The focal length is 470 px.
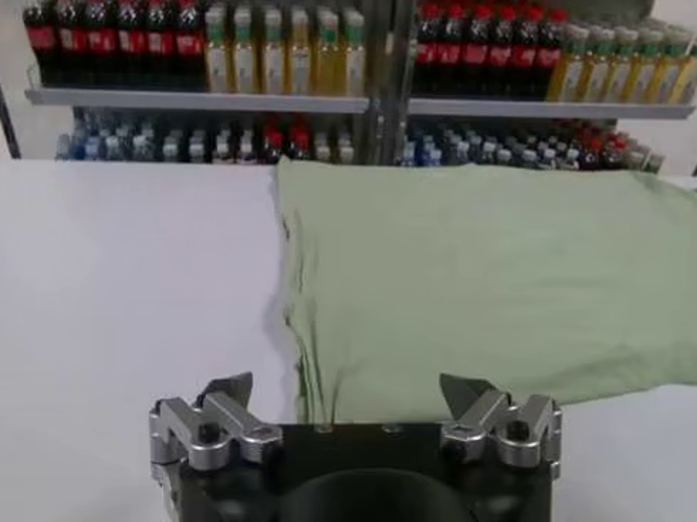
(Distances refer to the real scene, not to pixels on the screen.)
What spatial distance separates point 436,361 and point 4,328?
325mm

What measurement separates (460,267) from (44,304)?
1.205ft

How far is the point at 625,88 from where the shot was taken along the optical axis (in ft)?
4.585

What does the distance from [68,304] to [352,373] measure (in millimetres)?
238

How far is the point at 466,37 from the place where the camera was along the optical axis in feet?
4.171

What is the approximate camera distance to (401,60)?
1155mm

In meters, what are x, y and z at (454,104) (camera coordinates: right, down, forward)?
(0.293, -0.433, 1.321)

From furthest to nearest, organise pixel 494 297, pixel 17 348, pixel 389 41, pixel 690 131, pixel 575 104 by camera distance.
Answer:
pixel 690 131 > pixel 575 104 > pixel 389 41 > pixel 494 297 > pixel 17 348

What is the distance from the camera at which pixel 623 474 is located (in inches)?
11.09

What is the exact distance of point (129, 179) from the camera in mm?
564

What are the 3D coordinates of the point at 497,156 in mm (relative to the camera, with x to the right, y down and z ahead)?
(446, -313, 1441)

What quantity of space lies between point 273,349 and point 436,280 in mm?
171

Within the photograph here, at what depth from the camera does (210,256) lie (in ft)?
1.443

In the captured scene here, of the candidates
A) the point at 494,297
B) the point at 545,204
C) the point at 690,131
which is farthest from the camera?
the point at 690,131

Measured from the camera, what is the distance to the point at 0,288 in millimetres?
372

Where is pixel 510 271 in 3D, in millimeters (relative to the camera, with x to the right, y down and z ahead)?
(155, 10, 461)

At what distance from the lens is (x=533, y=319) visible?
15.64 inches

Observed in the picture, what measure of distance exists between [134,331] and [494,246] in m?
0.356

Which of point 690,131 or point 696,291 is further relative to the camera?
point 690,131

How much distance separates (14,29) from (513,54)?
1.555 metres

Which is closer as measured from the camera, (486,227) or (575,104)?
(486,227)

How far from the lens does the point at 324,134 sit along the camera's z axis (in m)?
1.467

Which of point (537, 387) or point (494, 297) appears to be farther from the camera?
point (494, 297)
